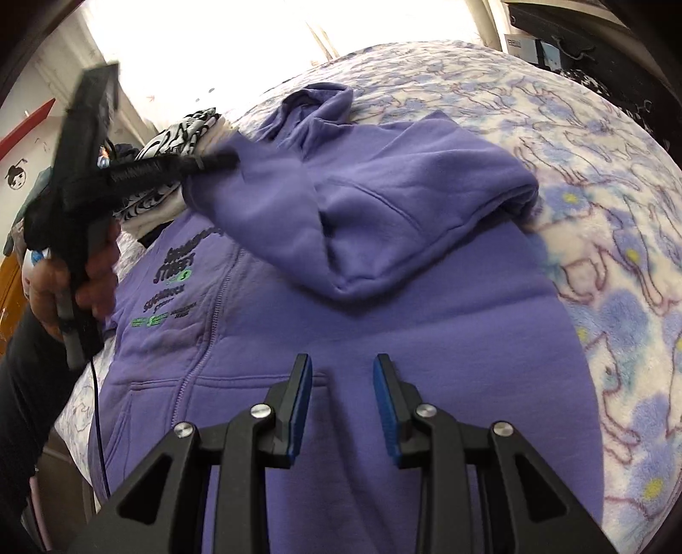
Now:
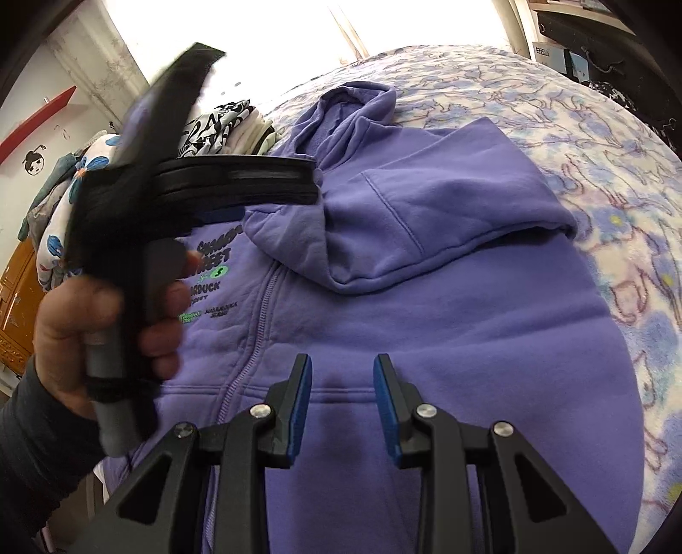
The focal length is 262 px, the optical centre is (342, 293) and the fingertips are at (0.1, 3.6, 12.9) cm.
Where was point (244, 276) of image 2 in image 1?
[204, 277]
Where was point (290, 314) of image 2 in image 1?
[237, 309]
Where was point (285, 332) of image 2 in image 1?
[233, 326]
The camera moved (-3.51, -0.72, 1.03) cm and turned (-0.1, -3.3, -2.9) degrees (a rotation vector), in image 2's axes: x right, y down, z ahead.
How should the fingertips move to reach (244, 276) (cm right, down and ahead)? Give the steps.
In image 1: (204, 277)
Lens distortion: too large to triangulate
Depth ≈ 26.5 cm
Right of the camera ≈ -10.5 cm
Down from the camera ≈ -1.8 cm
Offset = (right, down, depth) - fingertips = (-10.5, -1.8, 26.5) - (0.1, 3.6, 12.9) = (-10.6, -5.4, 13.6) cm
Would closing now pinch that exact spot? no
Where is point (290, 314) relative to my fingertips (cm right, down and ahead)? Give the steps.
In image 1: (237, 309)
Lens distortion: too large to triangulate
Depth ≈ 20.2 cm
Right of the camera = (x - centre x) * depth / focal length = (290 - 342) * 20.2 / 262 = -4.0 cm
Down from the camera = (y - centre y) * depth / focal length = (314 - 293) * 20.2 / 262 = 1.6 cm
Offset = (right, down, depth) - fingertips = (-4.0, 1.6, 20.2) - (0.1, 3.6, 12.9) = (-4.1, -2.0, 7.3) cm
Would closing now pinch that exact spot? no
